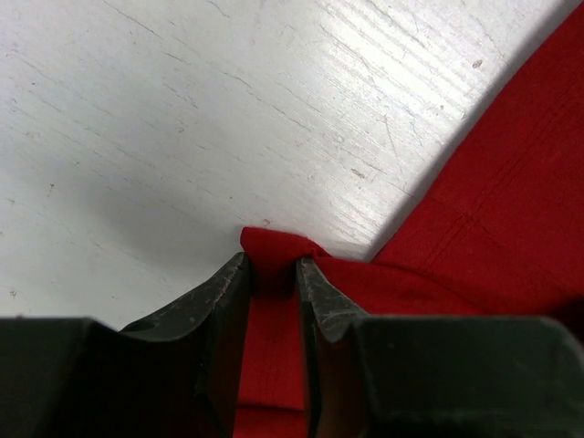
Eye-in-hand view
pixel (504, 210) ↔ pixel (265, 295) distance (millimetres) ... 102
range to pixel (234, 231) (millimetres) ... 147
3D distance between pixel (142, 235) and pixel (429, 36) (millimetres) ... 129
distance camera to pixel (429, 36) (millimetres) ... 116
